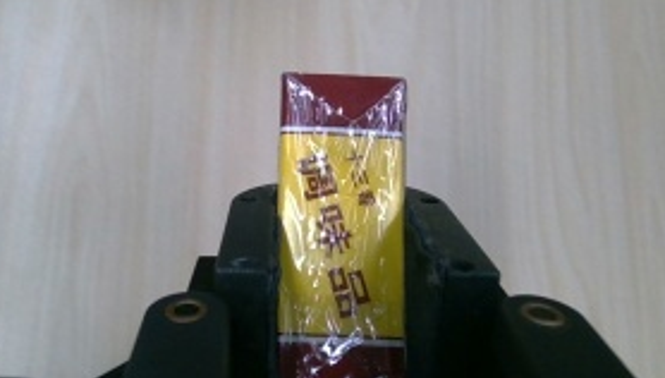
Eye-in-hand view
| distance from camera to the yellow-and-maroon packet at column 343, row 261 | 8.8 cm |
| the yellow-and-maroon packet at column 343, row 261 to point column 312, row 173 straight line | 1.6 cm |
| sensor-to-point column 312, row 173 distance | 9.1 cm |
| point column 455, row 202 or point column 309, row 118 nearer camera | point column 309, row 118 |
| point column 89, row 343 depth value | 25.6 cm |
